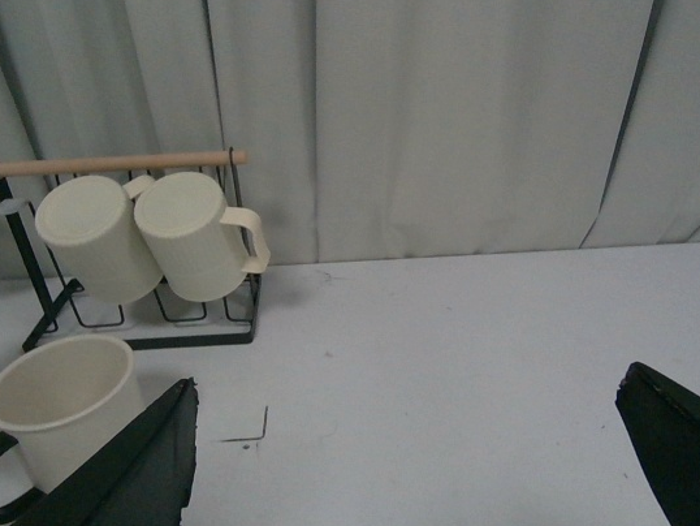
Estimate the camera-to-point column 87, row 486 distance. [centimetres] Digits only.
7.0
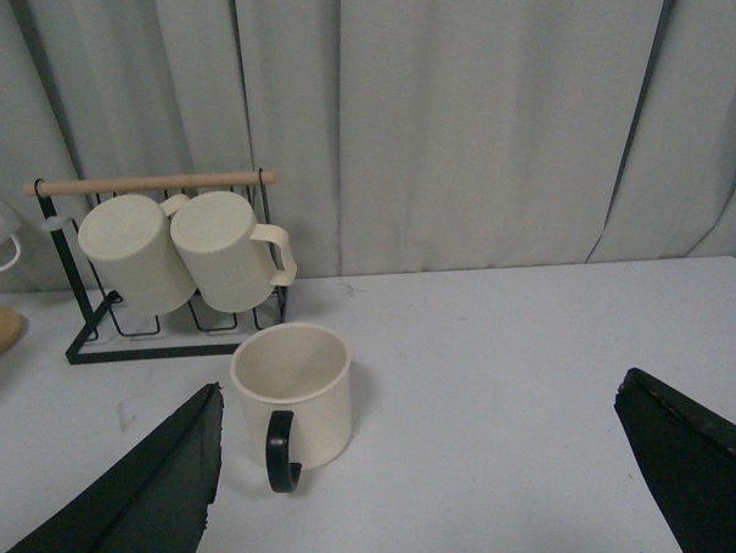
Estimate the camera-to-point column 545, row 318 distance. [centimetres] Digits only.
55.5
